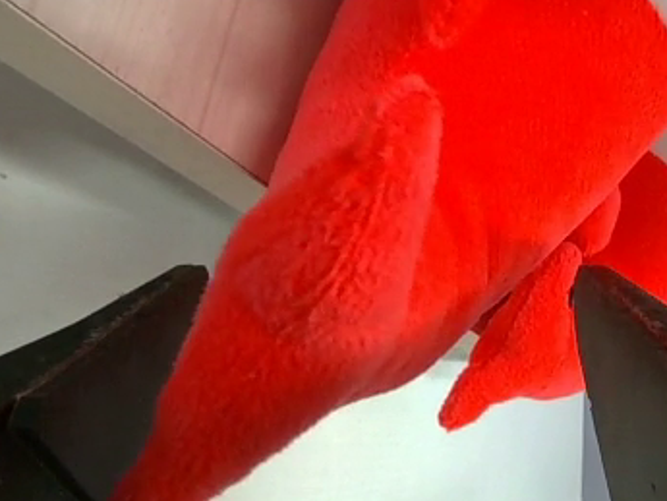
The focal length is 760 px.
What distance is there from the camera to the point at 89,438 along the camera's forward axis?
10.2 centimetres

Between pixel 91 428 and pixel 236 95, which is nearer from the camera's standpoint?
pixel 91 428

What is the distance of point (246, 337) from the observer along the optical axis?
95 millimetres

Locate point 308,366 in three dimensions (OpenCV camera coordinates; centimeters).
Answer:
(-0.3, 1.4, 9.6)

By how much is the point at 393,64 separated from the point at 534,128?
0.094 ft

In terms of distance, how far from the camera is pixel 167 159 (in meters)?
0.141

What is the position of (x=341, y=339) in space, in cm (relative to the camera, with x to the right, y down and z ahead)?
(0.1, 1.1, 9.7)

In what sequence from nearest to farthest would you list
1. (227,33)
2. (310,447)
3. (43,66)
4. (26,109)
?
(43,66)
(227,33)
(26,109)
(310,447)

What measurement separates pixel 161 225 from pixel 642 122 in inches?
5.10

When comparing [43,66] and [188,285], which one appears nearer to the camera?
[43,66]

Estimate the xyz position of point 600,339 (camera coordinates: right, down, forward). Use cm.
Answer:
(4.6, 1.5, 12.6)

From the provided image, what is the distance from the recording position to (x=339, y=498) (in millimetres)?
286

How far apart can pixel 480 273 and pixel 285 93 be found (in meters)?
0.054

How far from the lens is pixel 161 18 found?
123mm

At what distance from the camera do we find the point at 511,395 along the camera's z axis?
0.715 feet

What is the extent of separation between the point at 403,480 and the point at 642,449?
236 mm

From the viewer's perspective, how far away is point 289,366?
0.314ft

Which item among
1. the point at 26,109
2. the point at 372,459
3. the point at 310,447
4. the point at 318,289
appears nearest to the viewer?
the point at 318,289

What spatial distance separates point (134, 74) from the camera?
0.119 m

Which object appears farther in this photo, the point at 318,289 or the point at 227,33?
the point at 227,33

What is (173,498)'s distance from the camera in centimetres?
9.7
